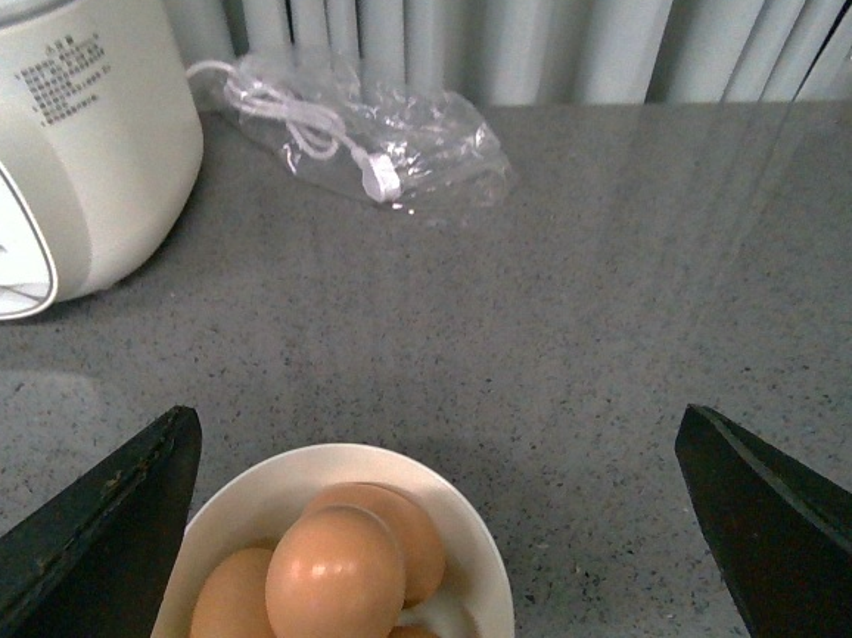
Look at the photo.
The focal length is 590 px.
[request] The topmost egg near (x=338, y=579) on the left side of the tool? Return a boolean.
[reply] True
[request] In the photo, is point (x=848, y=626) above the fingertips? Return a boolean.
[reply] False.
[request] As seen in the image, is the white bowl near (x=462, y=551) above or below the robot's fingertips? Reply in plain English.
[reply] In the image, the white bowl near (x=462, y=551) is below the robot's fingertips.
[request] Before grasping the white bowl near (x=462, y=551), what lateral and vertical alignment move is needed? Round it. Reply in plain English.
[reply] 1 in right and 5 in down in the gripper's own frame.
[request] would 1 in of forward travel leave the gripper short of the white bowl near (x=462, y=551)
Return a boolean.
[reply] True
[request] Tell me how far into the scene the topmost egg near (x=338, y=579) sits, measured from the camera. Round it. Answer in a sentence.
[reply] That's 6 in.
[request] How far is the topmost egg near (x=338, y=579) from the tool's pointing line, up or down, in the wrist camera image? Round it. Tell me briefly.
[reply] About 3 in down.
